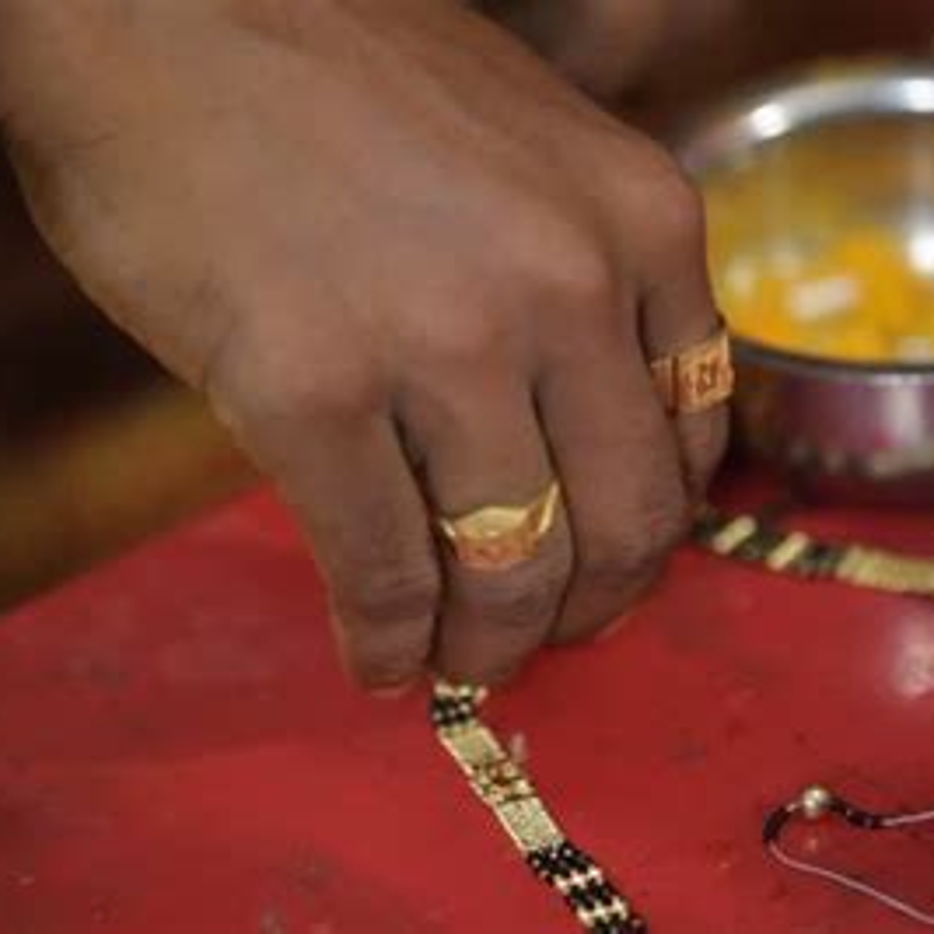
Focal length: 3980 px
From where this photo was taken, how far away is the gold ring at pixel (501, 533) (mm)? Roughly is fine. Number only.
643

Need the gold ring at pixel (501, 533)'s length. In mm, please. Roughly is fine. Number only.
19

